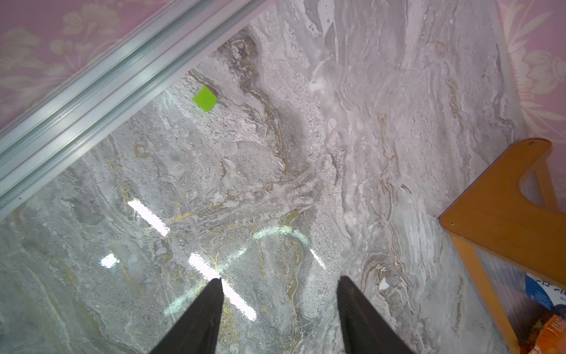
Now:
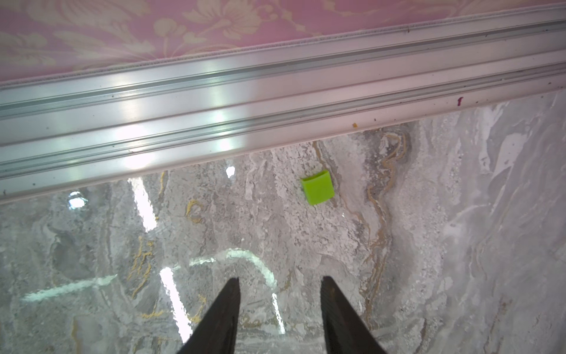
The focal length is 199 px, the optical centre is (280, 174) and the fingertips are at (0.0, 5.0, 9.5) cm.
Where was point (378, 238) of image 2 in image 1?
[267, 114]
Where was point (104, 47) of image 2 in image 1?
[33, 81]
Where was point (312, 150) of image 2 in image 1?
[190, 77]
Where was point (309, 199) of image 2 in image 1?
[203, 108]
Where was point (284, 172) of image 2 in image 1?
[181, 100]
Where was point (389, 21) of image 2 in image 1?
out of view
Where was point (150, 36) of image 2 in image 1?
[55, 58]
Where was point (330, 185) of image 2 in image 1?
[213, 95]
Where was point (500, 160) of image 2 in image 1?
[323, 21]
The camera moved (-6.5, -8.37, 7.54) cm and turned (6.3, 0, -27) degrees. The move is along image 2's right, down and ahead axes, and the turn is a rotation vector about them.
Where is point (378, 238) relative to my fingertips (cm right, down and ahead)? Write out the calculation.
Same point in image 1: (267, 114)
Lens distortion: small, but non-square pixels can throw off triangulation
Depth by eye ≈ 15.0 cm
Right of the camera ≈ 7.4 cm
Down from the camera ≈ 4.6 cm
Offset = (right, down, depth) − fingertips = (7.4, 4.6, 15.0) − (0.0, 5.0, 9.5) = (7.4, -0.4, 5.5) cm
Would closing now pinch that exact spot? no
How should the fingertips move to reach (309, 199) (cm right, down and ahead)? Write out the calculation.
Same point in image 1: (203, 108)
Lens distortion: small, but non-square pixels can throw off triangulation
Depth by eye ≈ 13.0 cm
Right of the camera = (x − centre x) × depth ÷ focal length = (309 − 280) × 13.0 ÷ 199 = 1.9 cm
Down from the camera = (y − centre y) × depth ÷ focal length = (199 − 174) × 13.0 ÷ 199 = 1.6 cm
Offset = (right, down, depth) − fingertips = (1.9, 1.6, 13.0) − (0.0, 5.0, 9.5) = (1.9, -3.4, 3.5) cm
Would closing now pinch that exact spot? no
